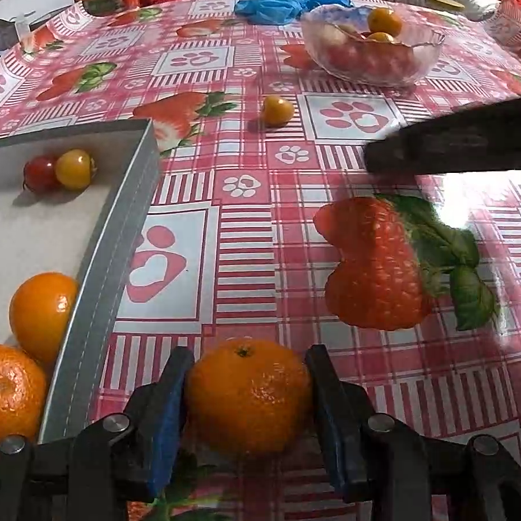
A bar sliding in from the right side of the image would reach which one last, the round orange mandarin seen at column 248, row 395 or the yellow cherry tomato seen at column 60, row 170?
=> the yellow cherry tomato
Is the sign of range_to(the round orange mandarin seen at column 248, row 395) minus range_to(the yellow cherry tomato seen at column 60, row 170) negative or positive?
=> negative
If the image is covered over from the bottom upward, is the yellow cherry tomato seen at column 60, row 170 hidden before the round orange mandarin seen at column 248, row 395?
=> no
If the camera faces along -z, as in OpenGL, which would have the larger z coordinate, the round orange mandarin seen at column 248, row 395 or the yellow cherry tomato seen at column 60, row 170?
=> the round orange mandarin
Sweeping upward from the bottom border of the picture, would the round orange mandarin seen at column 248, row 395 be reached before the yellow cherry tomato seen at column 60, row 170?
=> yes
Would it be wrong to say the yellow cherry tomato seen at column 60, row 170 is in the right half of the picture?
=> yes
